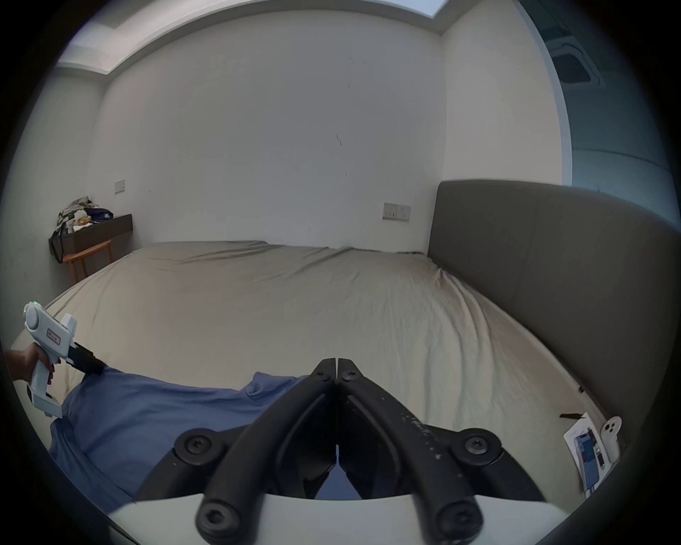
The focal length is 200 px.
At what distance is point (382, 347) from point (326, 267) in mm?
511

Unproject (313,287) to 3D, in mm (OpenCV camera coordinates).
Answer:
(-95, 48, 690)

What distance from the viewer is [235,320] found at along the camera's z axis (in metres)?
0.47

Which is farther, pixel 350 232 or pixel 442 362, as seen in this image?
pixel 350 232

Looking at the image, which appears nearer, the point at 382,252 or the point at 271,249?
the point at 271,249

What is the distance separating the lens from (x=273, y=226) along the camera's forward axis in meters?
1.14

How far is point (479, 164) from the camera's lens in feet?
2.48

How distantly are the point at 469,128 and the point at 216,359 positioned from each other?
1429 mm

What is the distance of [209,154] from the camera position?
3.029ft

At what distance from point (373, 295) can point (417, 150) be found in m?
0.96

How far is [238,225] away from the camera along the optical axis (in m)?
1.11

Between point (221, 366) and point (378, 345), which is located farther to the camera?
point (378, 345)

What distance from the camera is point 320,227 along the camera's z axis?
45.91 inches

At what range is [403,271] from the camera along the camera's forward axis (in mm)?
914

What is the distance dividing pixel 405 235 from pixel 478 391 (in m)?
1.05

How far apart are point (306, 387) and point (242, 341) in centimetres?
39.8

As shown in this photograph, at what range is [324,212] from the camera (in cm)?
113.4

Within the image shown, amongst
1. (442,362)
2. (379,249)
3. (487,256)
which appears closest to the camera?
(442,362)

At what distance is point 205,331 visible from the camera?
40.7 cm

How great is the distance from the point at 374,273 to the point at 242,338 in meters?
0.61

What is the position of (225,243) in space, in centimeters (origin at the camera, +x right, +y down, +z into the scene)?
(-69.8, -17.7, 107.6)

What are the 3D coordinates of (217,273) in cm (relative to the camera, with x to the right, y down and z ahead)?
(-49.5, 0.0, 71.4)

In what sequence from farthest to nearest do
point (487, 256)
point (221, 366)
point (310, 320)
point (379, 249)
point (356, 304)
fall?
point (379, 249)
point (487, 256)
point (356, 304)
point (310, 320)
point (221, 366)
